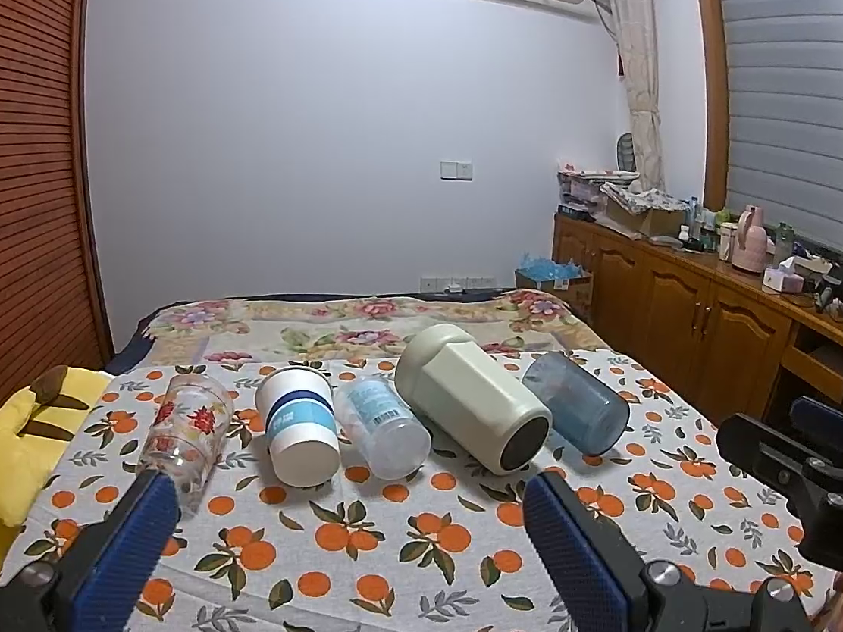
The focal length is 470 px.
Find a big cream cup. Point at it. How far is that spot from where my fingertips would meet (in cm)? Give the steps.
Where the fingertips would meet: at (351, 469), depth ≈ 13.1 cm
Big cream cup: at (474, 395), depth ≈ 36.6 cm
Forward = object depth - fingertip depth = 36.6 - 13.1 = 23.5 cm
Right of the fingertips ≈ 9.8 cm
Down from the fingertips ≈ 0.4 cm
Distance = √(forward² + right² + down²) = √(23.5² + 9.8² + 0.4²) = 25.5 cm
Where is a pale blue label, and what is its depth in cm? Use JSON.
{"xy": [374, 401], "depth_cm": 37.7}
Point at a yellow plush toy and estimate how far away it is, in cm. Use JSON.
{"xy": [0, 458], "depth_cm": 44.9}
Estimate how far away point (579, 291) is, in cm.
197.6
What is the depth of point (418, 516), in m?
0.328
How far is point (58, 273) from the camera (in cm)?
102.2
